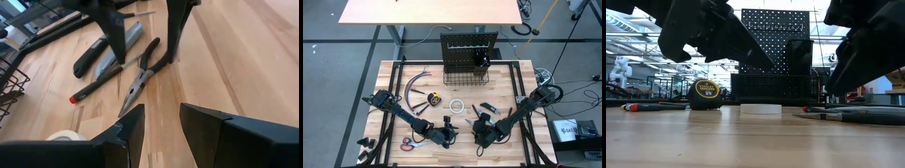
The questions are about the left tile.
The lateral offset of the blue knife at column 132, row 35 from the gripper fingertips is two inches left.
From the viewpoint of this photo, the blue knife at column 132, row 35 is twelve inches away.
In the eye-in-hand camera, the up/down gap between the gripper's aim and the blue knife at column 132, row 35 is two inches up.
